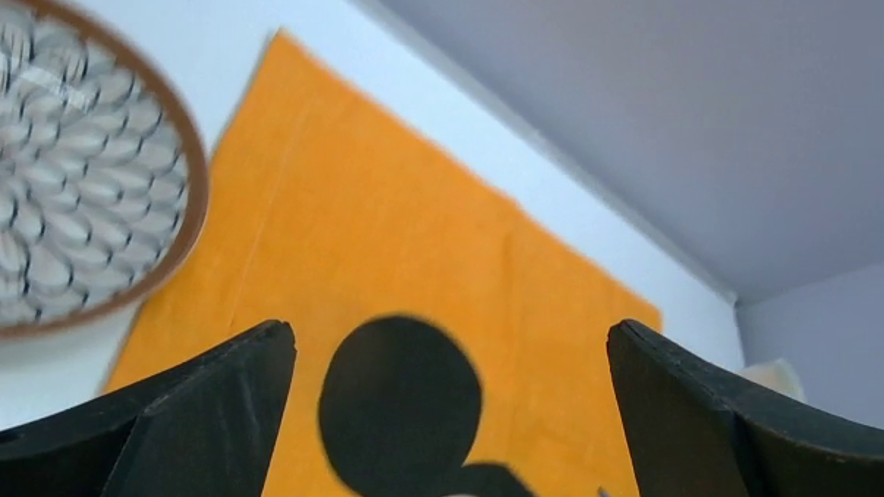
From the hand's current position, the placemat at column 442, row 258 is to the left.
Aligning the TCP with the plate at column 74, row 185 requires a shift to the left.
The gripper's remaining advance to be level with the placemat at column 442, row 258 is 24cm.
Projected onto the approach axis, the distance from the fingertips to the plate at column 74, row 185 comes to 16cm.
